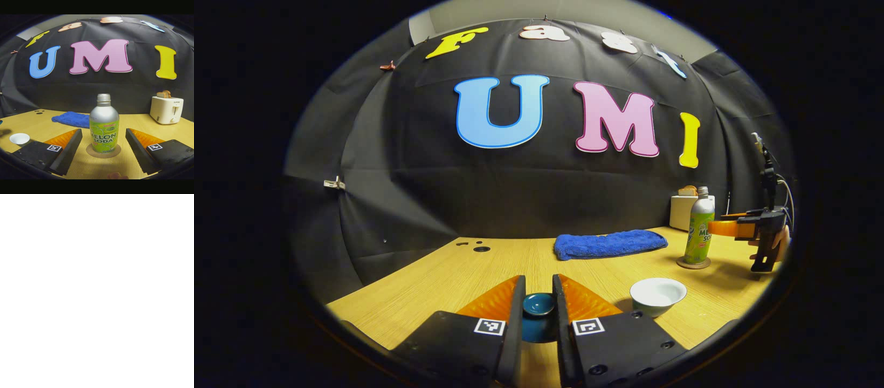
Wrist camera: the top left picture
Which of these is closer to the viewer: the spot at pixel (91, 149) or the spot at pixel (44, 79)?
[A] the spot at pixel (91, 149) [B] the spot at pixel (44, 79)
A
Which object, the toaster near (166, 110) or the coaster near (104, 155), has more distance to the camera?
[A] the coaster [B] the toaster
B
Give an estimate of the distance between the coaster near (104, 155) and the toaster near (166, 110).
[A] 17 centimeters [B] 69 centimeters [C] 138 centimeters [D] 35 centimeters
D
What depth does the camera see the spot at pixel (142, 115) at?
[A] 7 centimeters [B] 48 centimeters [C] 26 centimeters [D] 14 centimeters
B
